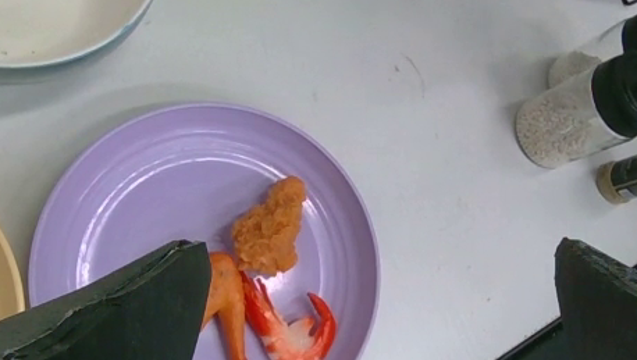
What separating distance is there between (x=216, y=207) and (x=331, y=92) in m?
0.122

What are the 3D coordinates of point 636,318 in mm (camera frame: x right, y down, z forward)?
(53, 23, 95)

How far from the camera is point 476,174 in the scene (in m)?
0.467

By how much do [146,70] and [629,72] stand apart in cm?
32.8

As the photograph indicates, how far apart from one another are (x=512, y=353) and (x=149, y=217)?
277 mm

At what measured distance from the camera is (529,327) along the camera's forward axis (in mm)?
451

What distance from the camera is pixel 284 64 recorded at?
1.399 feet

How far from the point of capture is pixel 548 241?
480mm

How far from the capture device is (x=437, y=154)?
0.457 metres

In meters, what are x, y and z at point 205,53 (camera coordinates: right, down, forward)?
(-0.073, -0.083, 0.406)

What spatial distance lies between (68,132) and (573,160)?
369mm

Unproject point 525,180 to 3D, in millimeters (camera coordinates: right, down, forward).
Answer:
(171, 0, 486)

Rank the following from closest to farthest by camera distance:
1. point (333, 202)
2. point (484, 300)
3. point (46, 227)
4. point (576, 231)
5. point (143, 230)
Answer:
point (46, 227) < point (143, 230) < point (333, 202) < point (484, 300) < point (576, 231)

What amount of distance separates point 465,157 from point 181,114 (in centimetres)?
22.1

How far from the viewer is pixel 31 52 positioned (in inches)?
13.98

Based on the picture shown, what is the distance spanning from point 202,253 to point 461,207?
0.330m

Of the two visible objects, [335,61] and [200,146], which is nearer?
[200,146]

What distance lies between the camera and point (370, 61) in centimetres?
45.4

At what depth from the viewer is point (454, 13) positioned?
0.500 meters

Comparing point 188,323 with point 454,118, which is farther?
point 454,118

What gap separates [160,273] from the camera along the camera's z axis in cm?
12.3

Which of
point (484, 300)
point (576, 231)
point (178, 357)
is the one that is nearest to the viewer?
point (178, 357)

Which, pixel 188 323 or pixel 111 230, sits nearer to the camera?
pixel 188 323
